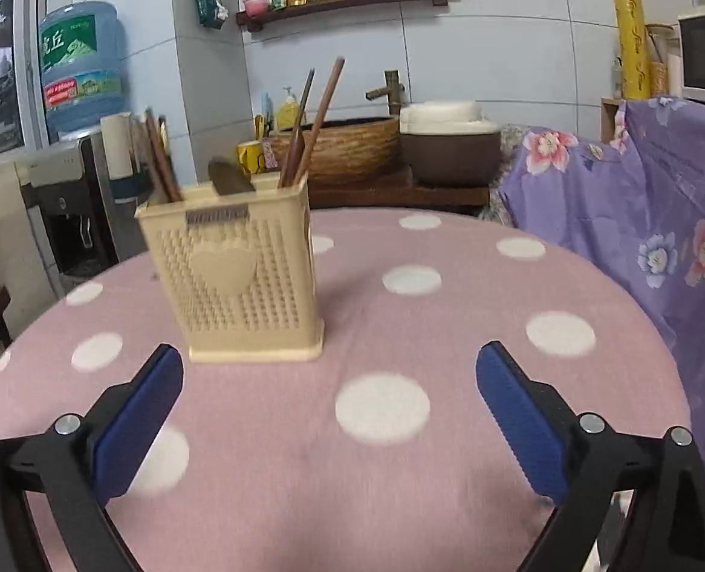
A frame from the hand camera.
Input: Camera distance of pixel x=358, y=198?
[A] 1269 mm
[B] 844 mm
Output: B
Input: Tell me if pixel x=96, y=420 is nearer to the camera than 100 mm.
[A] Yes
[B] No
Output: A
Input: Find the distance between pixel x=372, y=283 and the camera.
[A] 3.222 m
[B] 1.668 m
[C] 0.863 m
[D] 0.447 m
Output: D
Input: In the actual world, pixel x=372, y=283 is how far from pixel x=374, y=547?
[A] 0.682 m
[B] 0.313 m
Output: B
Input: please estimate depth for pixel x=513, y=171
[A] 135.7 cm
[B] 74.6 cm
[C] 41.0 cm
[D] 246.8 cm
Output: B
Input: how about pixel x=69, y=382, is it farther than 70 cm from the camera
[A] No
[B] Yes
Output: A
